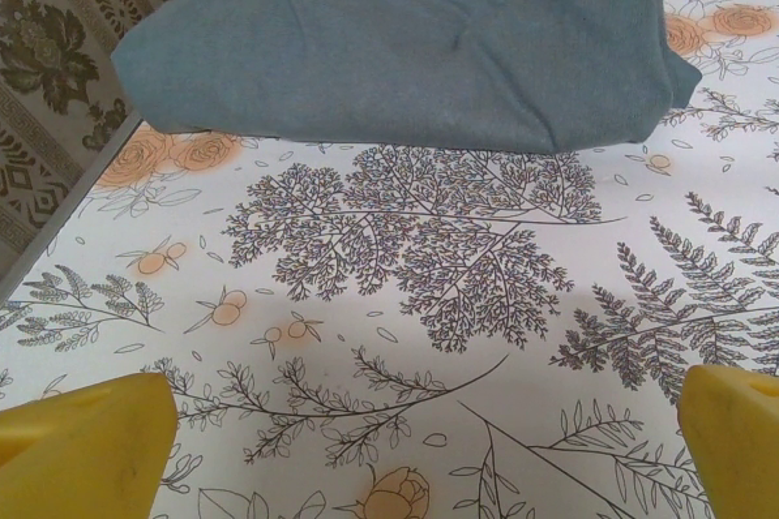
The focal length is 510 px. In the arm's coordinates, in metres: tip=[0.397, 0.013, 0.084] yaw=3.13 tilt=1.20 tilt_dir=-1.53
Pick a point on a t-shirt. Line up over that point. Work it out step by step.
T-shirt: pixel (411, 30)
Going straight down, the gripper lands at: (455, 488)
Gap right in the picture ≈ -0.006 m
Gap up in the picture ≈ 0.172 m
Picture right, in the arm's axes = (cos(yaw), sin(yaw)) = (cos(3.13), sin(3.13)) = (-1.000, 0.012)
Picture up, in the arm's axes = (-sin(yaw), cos(yaw)) = (-0.012, -1.000)
Move = gap right · picture right + gap up · picture up = -0.006 · (-1.000, 0.012) + 0.172 · (-0.012, -1.000) = (0.004, -0.172) m
Target = tip + move = (0.397, 0.013) + (0.004, -0.172) = (0.401, -0.159) m
Length of the move = √(0.004² + (-0.172)²) = 0.172 m
Lined up to begin with (within 0.02 m)? 0.172 ≥ 0.02, so no
